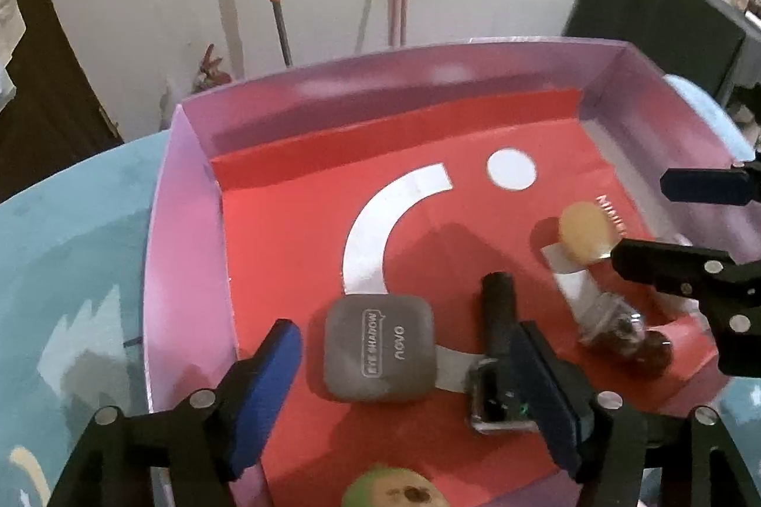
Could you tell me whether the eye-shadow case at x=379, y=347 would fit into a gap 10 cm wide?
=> Yep.
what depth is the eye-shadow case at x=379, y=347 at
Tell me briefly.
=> Maybe 14.6 cm.
